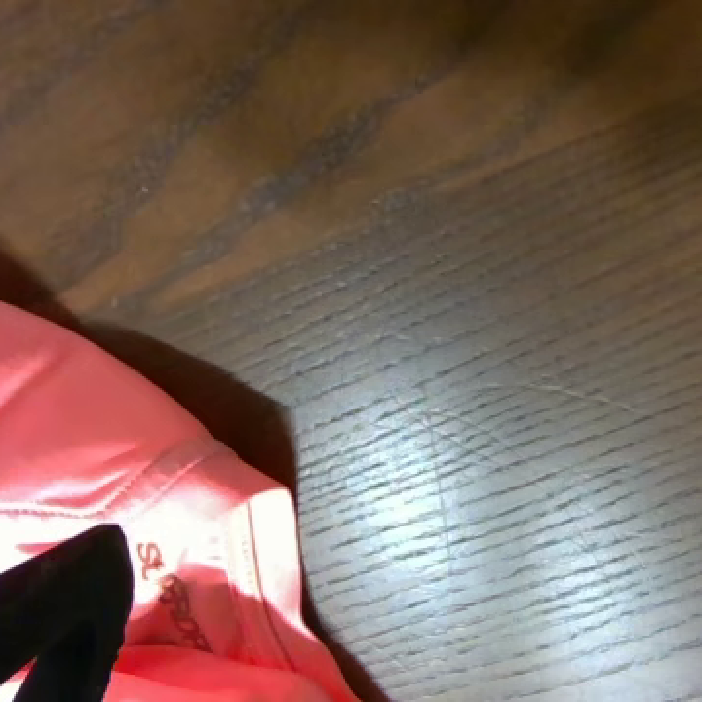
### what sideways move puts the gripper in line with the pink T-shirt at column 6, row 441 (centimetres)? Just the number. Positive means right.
-9.7

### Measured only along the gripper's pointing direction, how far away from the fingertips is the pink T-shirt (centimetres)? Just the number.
4.7

